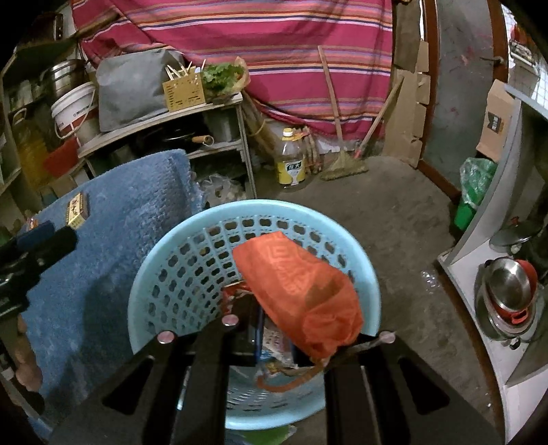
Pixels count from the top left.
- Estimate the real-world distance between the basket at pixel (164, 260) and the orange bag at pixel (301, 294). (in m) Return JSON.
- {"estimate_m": 0.208}
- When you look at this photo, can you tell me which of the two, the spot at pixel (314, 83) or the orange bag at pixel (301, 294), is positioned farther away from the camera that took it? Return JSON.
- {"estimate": "spot at pixel (314, 83)"}
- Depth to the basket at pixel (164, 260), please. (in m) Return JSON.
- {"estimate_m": 0.227}
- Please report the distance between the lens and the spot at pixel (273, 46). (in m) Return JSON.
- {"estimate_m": 0.830}
